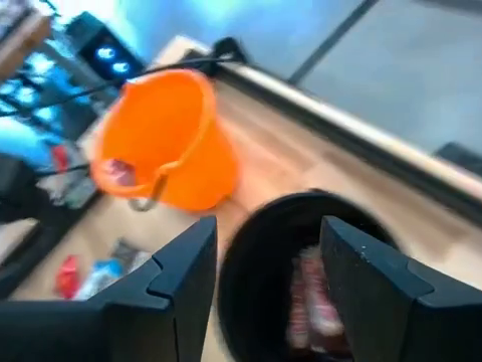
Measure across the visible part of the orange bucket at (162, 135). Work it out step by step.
True span ≈ 16.4 cm
Edges: (105, 123), (231, 148)
Apparent span = √((231 − 105)² + (148 − 123)²) = 128 px
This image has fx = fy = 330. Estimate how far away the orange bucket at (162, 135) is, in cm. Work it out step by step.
Distance = focal length × true span ÷ apparent span = 330 × 16.4 ÷ 128 = 42.3 cm
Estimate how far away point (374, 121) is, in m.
1.32
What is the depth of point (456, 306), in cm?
4.9
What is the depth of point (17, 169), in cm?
47.2
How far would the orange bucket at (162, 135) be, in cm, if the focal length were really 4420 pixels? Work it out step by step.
Distance = focal length × true span ÷ apparent span = 4420 × 16.4 ÷ 128 = 566.3 cm
